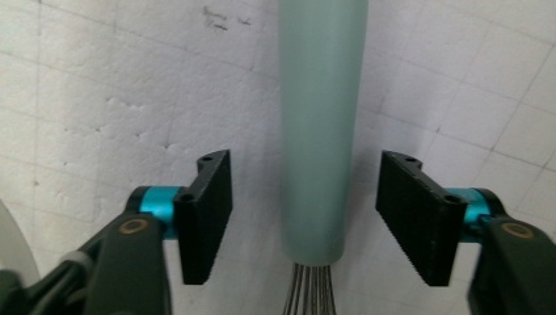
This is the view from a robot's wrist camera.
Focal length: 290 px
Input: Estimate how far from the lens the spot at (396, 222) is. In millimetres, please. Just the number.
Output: 83
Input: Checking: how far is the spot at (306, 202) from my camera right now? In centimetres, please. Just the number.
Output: 8.7
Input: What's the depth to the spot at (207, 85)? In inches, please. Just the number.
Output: 3.9
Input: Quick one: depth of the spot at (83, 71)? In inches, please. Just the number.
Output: 3.9
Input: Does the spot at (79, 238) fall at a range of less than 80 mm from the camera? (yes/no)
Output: no
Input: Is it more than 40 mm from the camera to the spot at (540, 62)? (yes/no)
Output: yes
